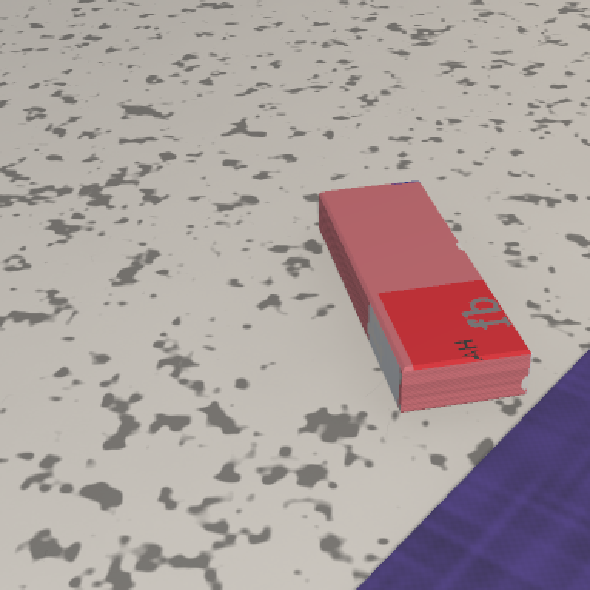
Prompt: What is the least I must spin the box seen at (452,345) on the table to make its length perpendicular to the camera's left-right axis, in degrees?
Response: around 10°

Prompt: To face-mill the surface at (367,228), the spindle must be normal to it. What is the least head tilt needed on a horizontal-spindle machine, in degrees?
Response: around 90°

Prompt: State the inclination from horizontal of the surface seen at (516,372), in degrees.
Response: around 90°

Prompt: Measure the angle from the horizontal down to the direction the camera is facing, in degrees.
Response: around 33°

